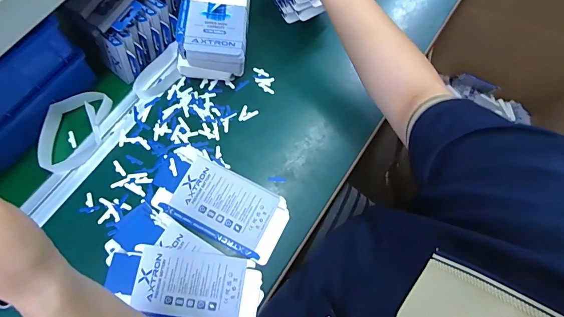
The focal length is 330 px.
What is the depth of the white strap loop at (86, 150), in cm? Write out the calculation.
Edge pixels: (87, 91), (54, 173)
Physical size ≈ 12.3 cm
Size in the image = √((87 − 54)² + (173 − 91)²) = 88 px
Distance from the camera = focal length × physical size / size in the image = 330 × 12.3 / 88 = 46.1 cm
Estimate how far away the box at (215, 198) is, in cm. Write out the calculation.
Edge pixels: (177, 152), (289, 213)
Physical size ≈ 17.6 cm
Size in the image = √((289 − 177)² + (213 − 152)²) = 128 px
Distance from the camera = focal length × physical size / size in the image = 330 × 17.6 / 128 = 45.4 cm
